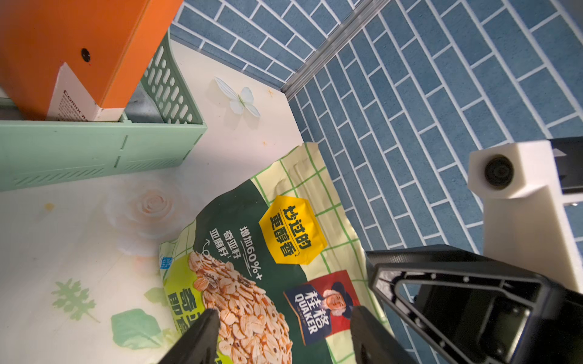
Which is nearer in depth, pixel [146, 134] or pixel [251, 320]? Answer: pixel [251, 320]
Which is nearer in depth, pixel [497, 68] or pixel [306, 100]? Answer: pixel [497, 68]
Which is nearer in depth, pixel [350, 146] or pixel [63, 218]? Answer: pixel [63, 218]
How far is pixel [251, 320] located from pixel [146, 134] (millimetres)? A rough figure will do. Just the number. Answer: 189
